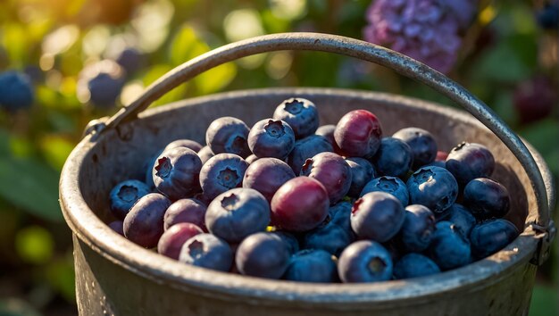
Query: Say the depth of the bucket handle. Measure in centimeters. Leave out the unit.
Result: 29.2
Query: Give me the depth of the blueberry near 237,214. Measure in centimeters. Leave out the unit.
Result: 27.2
Query: Check: pixel 377,169 nearer than 80 centimeters to camera?
Result: yes
